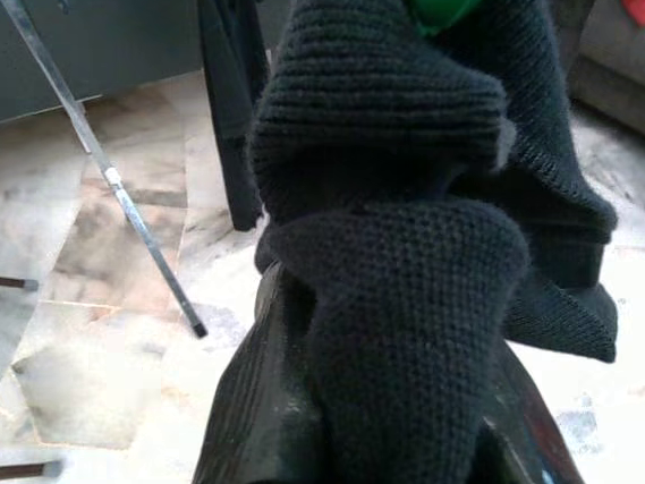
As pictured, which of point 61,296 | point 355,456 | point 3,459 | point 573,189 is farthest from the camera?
point 61,296

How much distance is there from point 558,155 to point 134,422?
0.947 meters

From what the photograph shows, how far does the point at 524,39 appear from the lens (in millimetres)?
66

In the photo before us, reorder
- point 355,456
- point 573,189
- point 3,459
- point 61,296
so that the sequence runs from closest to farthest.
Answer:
point 355,456
point 573,189
point 3,459
point 61,296

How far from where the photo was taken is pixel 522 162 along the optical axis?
0.245 ft

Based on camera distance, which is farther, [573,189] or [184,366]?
[184,366]

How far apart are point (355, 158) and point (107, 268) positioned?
1173 millimetres

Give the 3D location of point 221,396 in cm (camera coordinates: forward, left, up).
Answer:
(6.7, 1.5, -2.2)

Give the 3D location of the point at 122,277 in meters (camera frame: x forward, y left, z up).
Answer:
(1.090, 0.470, -0.083)

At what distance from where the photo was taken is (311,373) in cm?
6.0

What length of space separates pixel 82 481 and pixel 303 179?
94.5 cm

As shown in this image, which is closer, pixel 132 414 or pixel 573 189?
pixel 573 189

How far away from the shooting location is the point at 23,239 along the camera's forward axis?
3.864ft

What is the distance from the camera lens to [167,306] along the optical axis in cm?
103.3

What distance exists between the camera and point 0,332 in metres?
0.996

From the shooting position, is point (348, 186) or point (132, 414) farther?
point (132, 414)

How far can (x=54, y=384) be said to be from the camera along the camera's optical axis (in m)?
0.914

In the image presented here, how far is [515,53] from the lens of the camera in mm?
67

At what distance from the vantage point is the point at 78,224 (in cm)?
120.9

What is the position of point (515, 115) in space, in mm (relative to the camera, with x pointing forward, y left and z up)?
(71, -30, 20)

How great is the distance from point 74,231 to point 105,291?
0.786 ft

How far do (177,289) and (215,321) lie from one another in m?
0.119

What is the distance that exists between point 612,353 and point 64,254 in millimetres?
1253
